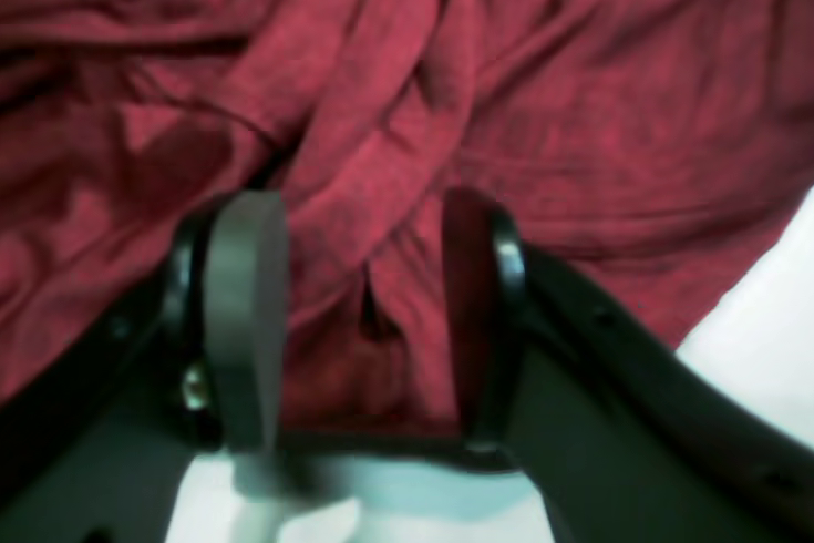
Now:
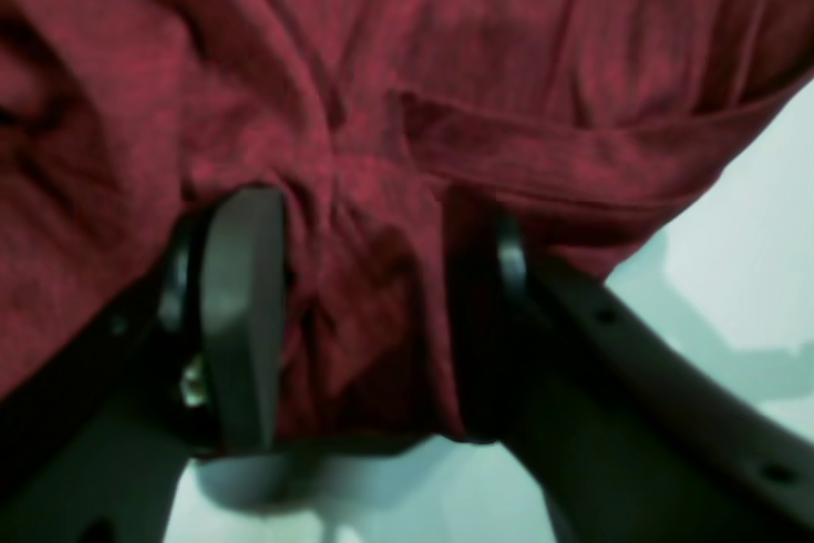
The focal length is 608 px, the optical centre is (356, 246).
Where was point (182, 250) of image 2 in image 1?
on the gripper
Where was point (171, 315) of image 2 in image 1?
on the gripper
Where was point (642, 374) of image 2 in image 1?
on the gripper
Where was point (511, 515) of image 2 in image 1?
out of view
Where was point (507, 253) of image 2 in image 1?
on the gripper
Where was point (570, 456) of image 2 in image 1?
on the gripper
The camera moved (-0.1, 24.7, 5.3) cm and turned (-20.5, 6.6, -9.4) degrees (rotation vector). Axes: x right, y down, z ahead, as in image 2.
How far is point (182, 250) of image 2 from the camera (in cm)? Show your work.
Match in image 1: it moves with the camera, so can't triangulate
Estimated depth: about 8.4 cm
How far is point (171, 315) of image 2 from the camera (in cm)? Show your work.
Match in image 1: it moves with the camera, so can't triangulate
Estimated depth: about 8.1 cm
